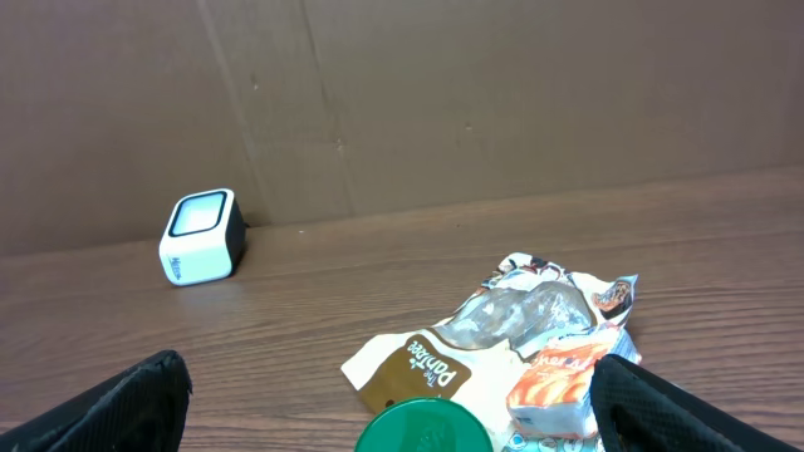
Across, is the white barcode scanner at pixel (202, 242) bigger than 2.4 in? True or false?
True
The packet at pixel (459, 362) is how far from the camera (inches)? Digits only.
11.5
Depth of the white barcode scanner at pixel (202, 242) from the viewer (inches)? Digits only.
20.6
